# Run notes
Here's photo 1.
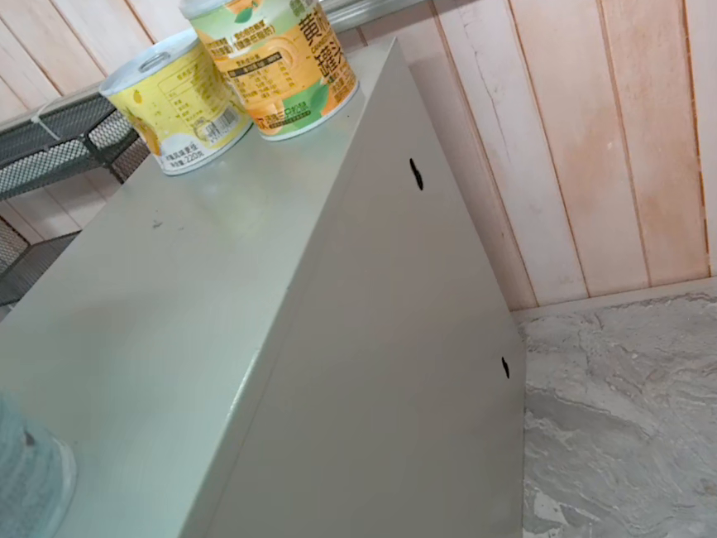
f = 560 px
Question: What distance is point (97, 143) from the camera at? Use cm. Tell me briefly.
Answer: Around 49.4 cm.

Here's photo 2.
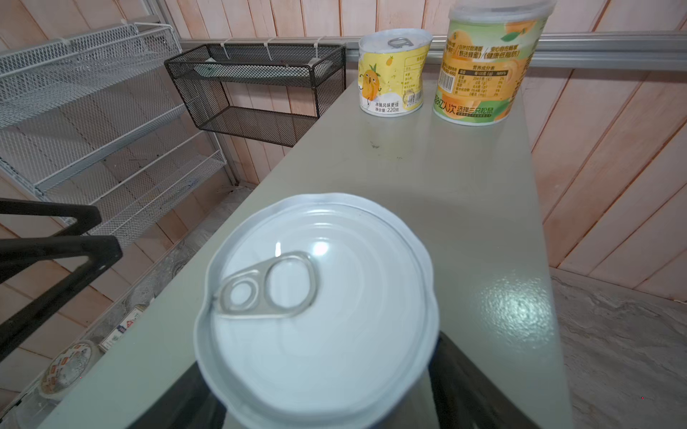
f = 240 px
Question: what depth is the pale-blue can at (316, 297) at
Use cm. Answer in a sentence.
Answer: That's 8.0 cm.

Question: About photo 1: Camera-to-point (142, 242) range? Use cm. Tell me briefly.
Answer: Maybe 35.1 cm.

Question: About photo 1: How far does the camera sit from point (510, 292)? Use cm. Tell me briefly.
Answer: 67.4 cm from the camera.

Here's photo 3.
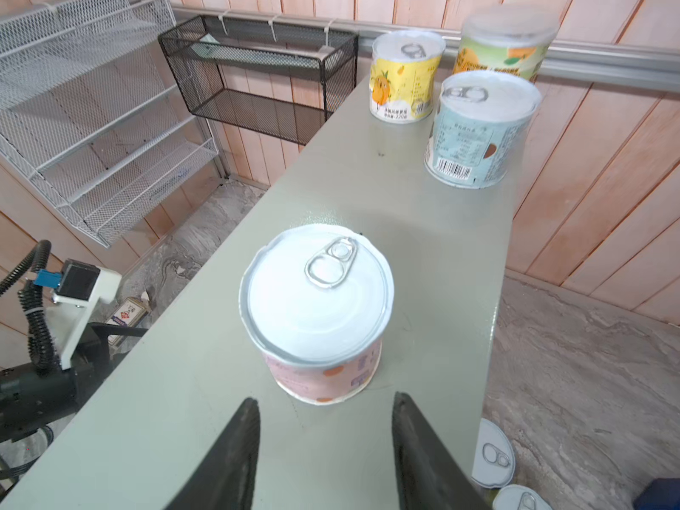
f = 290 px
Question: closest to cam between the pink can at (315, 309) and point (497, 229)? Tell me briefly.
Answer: The pink can at (315, 309), it seems.

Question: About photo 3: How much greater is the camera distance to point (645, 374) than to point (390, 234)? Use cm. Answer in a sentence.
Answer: My estimate is 27.8 cm.

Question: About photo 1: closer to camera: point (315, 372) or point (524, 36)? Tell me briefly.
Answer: Point (315, 372), I think.

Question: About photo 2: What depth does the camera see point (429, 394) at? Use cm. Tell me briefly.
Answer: 10.3 cm or so.

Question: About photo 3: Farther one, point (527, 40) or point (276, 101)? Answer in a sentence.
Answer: Point (276, 101) is further away.

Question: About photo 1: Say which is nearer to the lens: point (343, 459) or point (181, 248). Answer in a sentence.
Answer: It's point (343, 459).

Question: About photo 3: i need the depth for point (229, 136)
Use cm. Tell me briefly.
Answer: Approximately 78.1 cm.

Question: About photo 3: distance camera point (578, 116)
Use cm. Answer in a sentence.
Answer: I'd estimate 43.5 cm.

